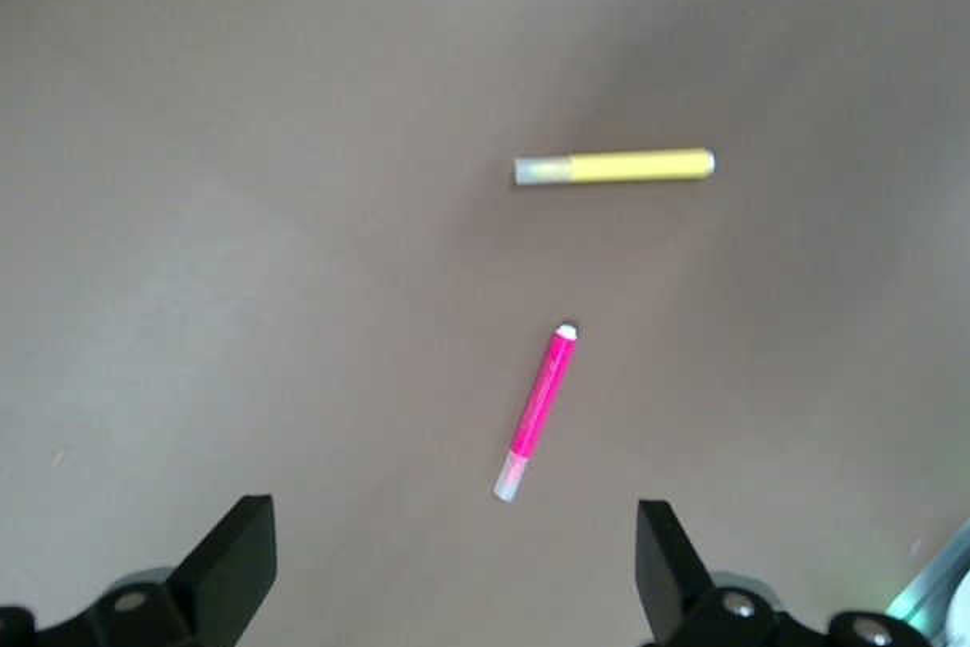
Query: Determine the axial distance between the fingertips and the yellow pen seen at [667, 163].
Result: Approximately 0.25 meters.
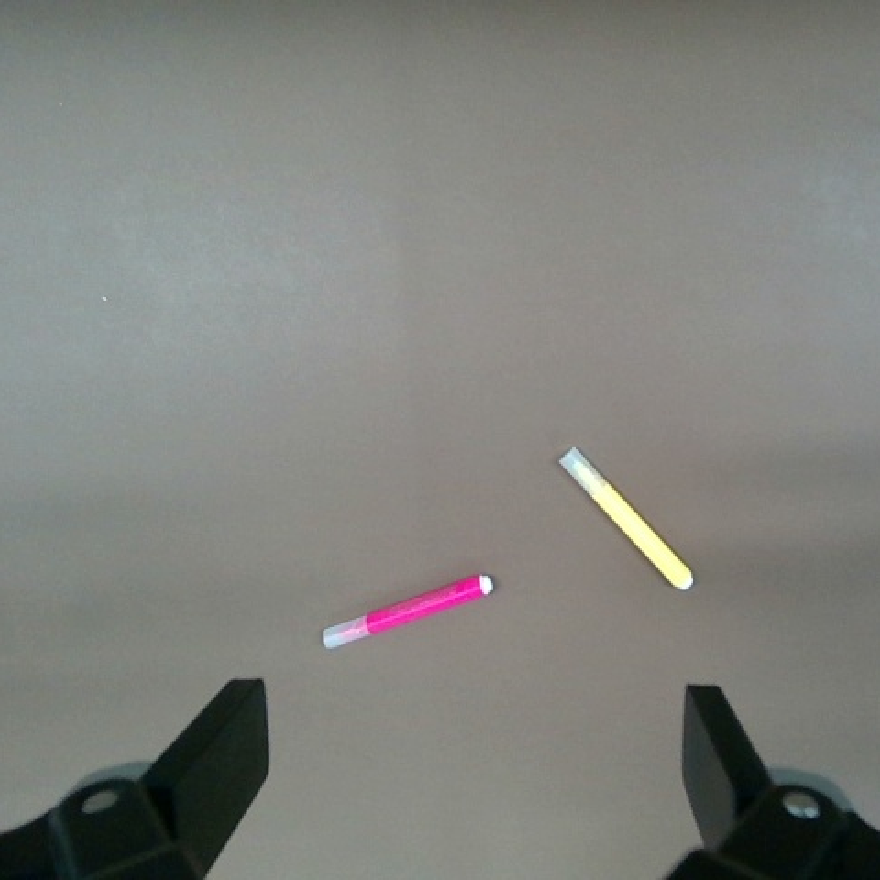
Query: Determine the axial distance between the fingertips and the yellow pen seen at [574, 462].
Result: Approximately 0.34 meters.
